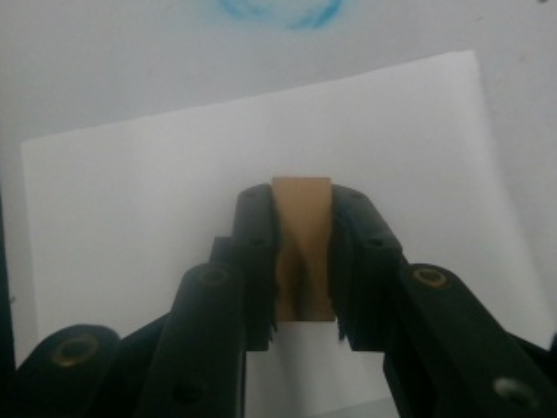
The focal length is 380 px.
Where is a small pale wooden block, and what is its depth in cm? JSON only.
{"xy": [301, 194], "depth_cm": 9.6}
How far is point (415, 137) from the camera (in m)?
0.13
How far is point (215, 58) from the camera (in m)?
0.13
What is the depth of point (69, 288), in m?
0.11
